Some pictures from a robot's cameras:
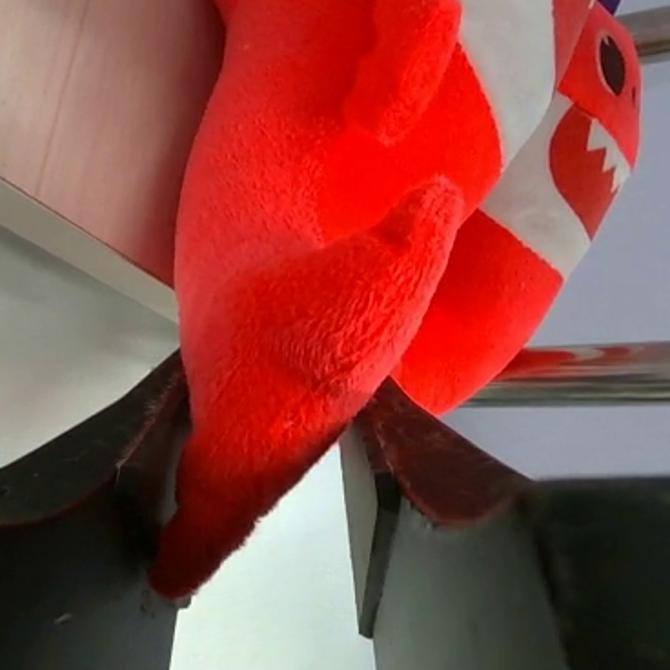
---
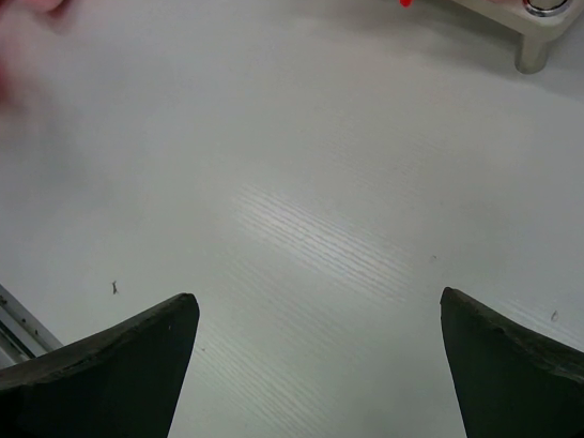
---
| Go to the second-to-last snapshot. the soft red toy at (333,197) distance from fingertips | 4 centimeters. |
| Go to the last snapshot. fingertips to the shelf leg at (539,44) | 28 centimeters. |
